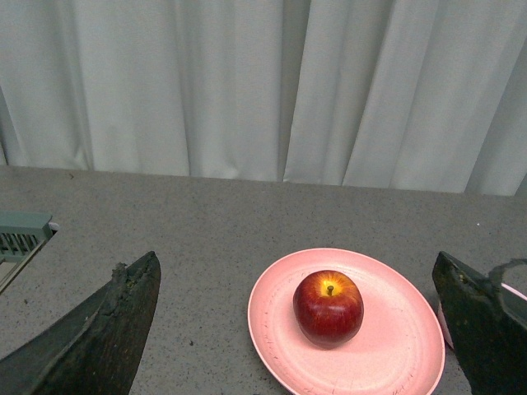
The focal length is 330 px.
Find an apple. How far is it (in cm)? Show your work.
Pixel: (328, 306)
Opposite edges: (311, 273), (345, 341)
Size in the image = sqrt((345 - 311)**2 + (341 - 273)**2) = 76 px
Real size ~ 8.0 cm
Distance = focal length * real size / size in the image = 330 * 8.0 / 76 = 34.7 cm
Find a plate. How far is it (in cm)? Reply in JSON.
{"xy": [394, 355], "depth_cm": 37.3}
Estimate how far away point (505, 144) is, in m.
0.661
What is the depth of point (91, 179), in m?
0.680
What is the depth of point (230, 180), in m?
0.706
